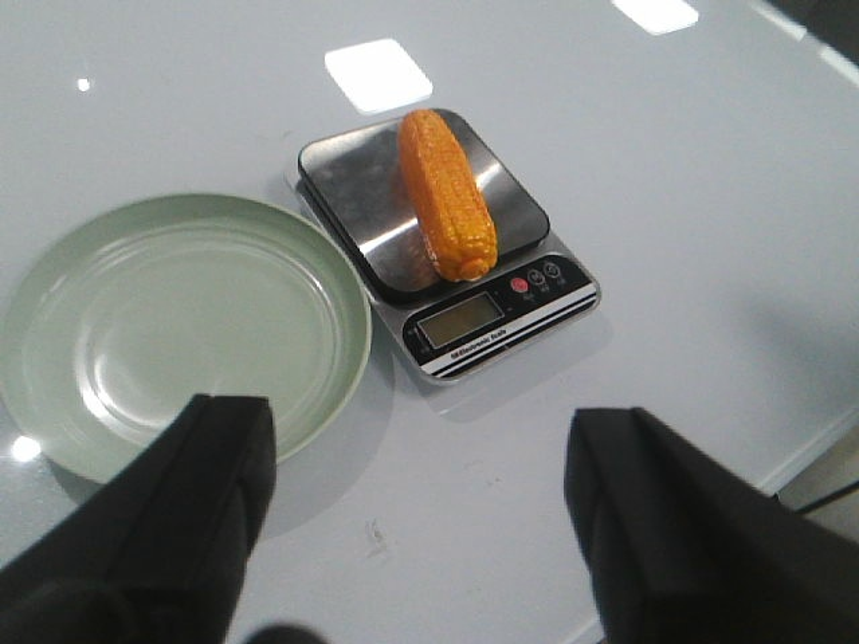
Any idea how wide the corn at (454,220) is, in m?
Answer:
About 0.041 m, judging by the image.
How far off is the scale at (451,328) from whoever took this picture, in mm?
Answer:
Its depth is about 405 mm.
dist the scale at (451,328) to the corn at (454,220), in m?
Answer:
Close to 0.067 m.
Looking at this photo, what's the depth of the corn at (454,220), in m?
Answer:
The corn at (454,220) sits about 0.388 m away.
